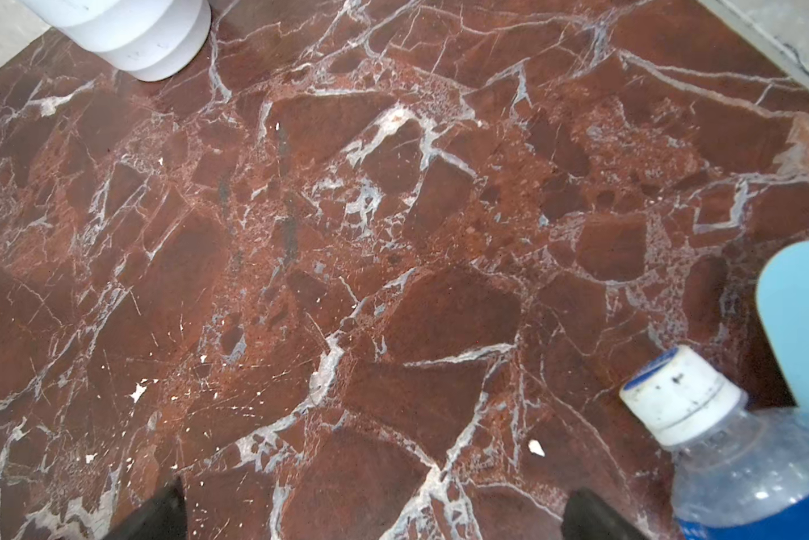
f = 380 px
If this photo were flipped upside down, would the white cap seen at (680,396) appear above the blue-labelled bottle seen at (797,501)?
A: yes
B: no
B: no
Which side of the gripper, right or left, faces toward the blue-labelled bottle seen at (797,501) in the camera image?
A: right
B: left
A: right
